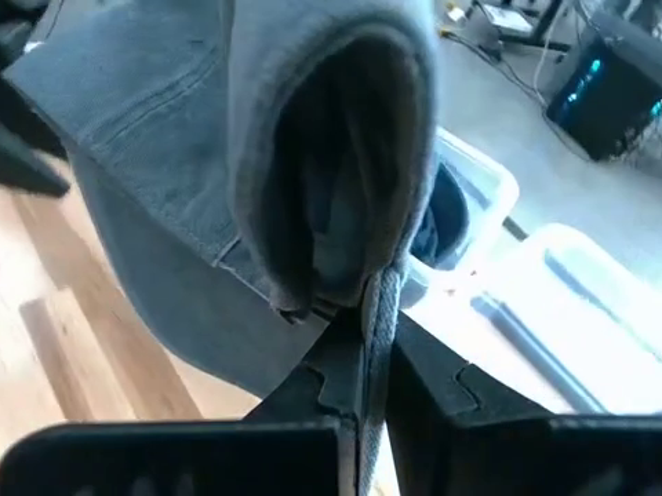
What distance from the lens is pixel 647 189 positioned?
2.484 m

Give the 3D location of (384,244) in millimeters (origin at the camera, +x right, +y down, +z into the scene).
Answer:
(11, -1, 94)

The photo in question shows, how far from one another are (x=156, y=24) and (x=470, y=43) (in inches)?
135.65

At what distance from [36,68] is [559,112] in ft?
10.139

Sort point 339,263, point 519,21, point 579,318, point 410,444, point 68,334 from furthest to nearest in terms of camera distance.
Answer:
1. point 519,21
2. point 579,318
3. point 68,334
4. point 339,263
5. point 410,444

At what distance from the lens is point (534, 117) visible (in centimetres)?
267.1

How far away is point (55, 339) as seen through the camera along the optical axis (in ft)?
1.268

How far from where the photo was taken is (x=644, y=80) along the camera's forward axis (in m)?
2.300

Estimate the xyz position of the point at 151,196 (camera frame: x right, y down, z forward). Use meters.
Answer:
(-0.052, -0.015, 0.128)

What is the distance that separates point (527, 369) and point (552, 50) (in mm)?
3458

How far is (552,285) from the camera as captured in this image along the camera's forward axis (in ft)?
1.486

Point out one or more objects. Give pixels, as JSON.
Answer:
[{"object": "cap", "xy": [255, 164]}]

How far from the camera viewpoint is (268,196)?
0.097 meters

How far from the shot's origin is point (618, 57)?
2367 millimetres

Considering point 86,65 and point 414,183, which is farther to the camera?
point 86,65

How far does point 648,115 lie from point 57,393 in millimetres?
2892

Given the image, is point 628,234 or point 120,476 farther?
point 628,234

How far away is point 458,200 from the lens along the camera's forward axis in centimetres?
42.8
